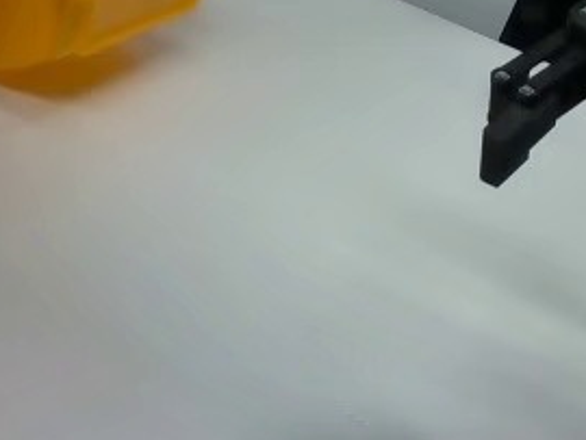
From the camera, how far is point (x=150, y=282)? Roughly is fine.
roughly 45 centimeters
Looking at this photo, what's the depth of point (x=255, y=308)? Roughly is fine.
roughly 45 centimeters
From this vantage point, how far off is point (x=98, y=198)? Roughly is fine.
roughly 48 centimeters
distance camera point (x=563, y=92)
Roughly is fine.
roughly 37 centimeters
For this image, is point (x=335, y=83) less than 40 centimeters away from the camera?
nope
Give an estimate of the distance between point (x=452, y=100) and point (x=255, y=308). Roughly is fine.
roughly 28 centimeters
